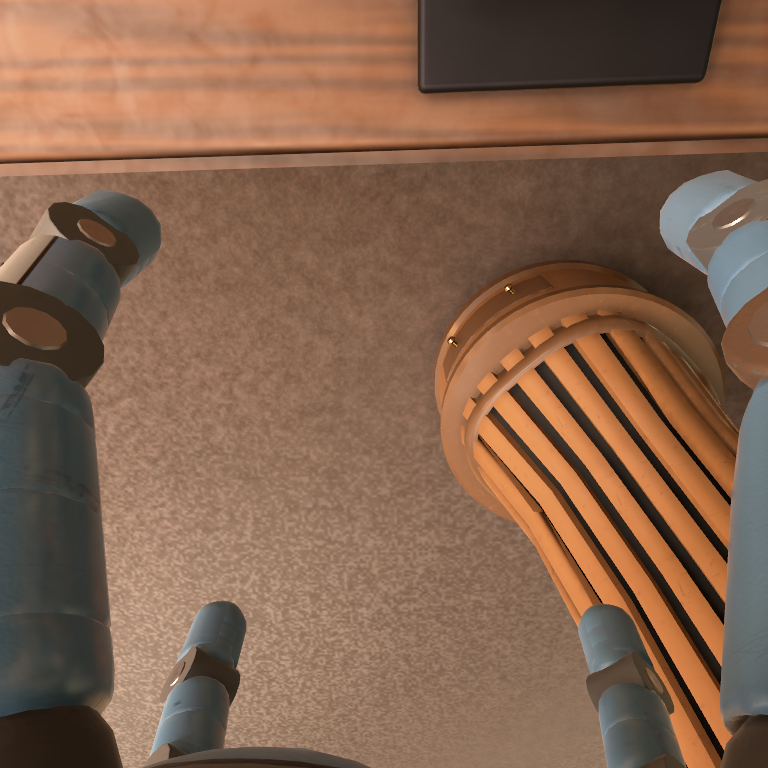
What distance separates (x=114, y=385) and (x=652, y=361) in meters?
1.33

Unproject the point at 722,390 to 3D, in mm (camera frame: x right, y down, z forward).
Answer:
(694, 13, 1014)

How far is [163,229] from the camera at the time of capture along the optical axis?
3.900ft

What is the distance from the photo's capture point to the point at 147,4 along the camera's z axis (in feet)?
1.25

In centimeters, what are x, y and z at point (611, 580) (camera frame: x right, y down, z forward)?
(34.3, 29.6, 74.6)

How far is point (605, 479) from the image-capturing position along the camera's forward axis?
828 mm

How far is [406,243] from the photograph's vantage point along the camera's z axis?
1.18m

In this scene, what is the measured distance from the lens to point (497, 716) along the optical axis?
6.441 ft

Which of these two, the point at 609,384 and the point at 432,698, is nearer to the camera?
the point at 609,384

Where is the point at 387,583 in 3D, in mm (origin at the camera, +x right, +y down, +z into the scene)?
(12, 673, 1670)

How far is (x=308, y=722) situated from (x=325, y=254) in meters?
1.90

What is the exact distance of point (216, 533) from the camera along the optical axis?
5.253 ft

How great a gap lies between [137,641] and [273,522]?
0.82 m

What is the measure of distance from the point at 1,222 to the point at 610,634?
1508 mm

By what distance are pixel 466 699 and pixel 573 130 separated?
209.5 cm

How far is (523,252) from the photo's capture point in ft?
3.88

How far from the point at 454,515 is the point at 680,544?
85.9 cm

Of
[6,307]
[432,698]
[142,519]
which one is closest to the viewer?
[6,307]

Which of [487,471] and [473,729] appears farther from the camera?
[473,729]

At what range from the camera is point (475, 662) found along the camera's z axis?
182.8 cm

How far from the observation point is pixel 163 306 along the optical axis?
127.3cm

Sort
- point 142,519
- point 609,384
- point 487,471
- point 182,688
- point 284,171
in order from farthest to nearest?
1. point 142,519
2. point 284,171
3. point 487,471
4. point 609,384
5. point 182,688

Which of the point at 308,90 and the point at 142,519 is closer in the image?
the point at 308,90
